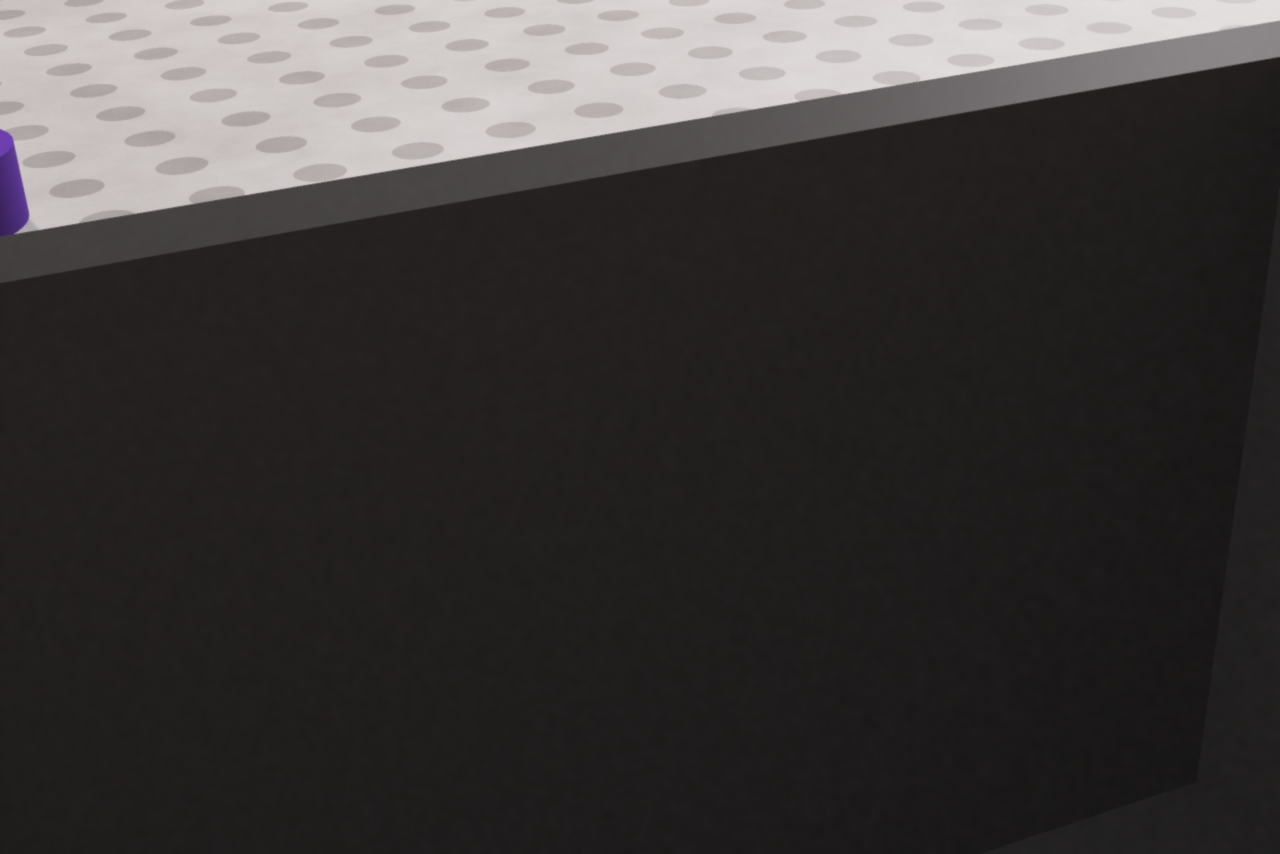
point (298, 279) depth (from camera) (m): 0.183
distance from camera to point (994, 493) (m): 0.233
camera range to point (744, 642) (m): 0.227
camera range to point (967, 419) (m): 0.226
